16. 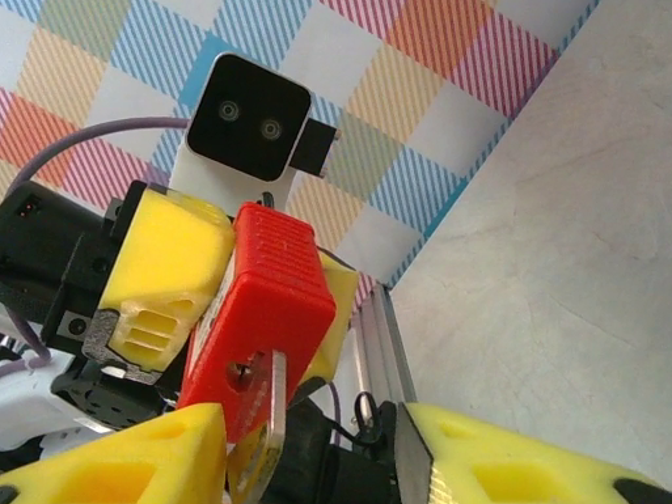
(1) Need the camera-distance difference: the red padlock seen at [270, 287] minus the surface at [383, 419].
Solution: About -40.1 cm.
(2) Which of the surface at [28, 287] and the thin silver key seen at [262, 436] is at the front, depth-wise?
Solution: The thin silver key seen at [262, 436].
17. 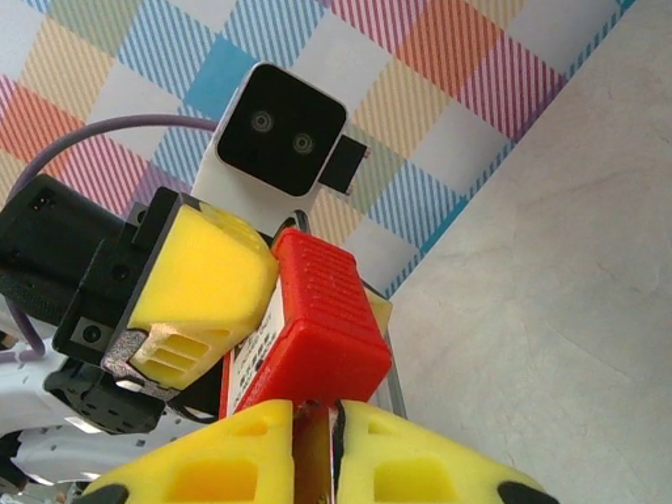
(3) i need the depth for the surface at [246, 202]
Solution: About 20.1 cm.
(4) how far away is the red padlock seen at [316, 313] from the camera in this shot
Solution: About 9.4 cm.
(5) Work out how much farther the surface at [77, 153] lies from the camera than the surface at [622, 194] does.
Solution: About 21.4 cm.
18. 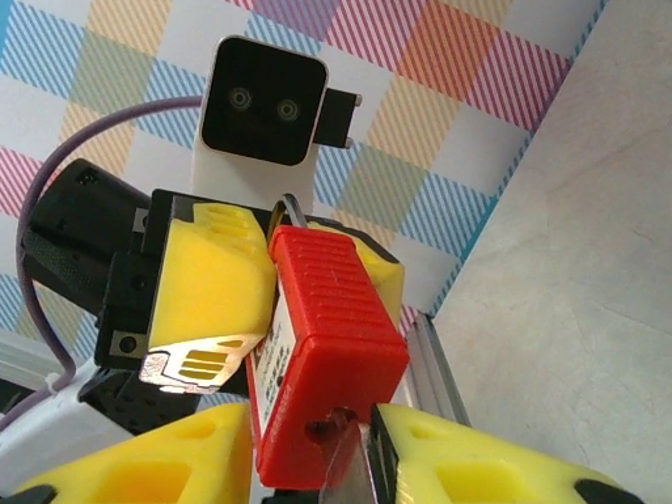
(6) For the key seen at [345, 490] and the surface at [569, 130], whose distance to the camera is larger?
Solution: The surface at [569, 130].
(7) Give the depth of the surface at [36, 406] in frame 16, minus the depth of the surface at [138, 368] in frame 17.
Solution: 20.0 cm.
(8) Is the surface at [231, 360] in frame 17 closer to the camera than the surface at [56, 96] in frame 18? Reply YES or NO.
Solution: YES.
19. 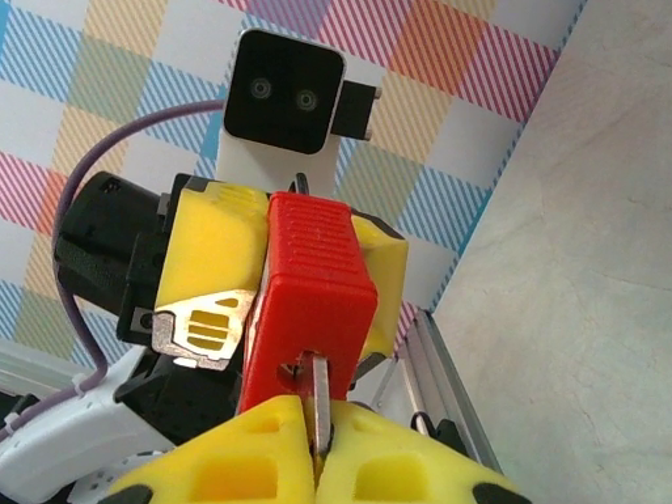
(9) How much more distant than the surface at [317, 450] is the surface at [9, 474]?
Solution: About 29.0 cm.
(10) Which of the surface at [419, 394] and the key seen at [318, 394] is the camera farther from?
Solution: The surface at [419, 394].
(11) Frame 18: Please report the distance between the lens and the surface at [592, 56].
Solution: About 50.6 cm.
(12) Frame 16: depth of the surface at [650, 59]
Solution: About 40.9 cm.
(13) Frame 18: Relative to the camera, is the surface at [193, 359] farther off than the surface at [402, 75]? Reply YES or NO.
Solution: NO.
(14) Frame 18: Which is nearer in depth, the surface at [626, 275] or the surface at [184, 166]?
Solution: The surface at [626, 275].
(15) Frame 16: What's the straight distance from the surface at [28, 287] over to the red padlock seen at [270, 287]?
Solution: About 18.9 cm.
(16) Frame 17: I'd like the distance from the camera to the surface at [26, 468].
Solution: About 40.9 cm.
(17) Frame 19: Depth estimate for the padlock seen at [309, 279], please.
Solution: About 9.2 cm.
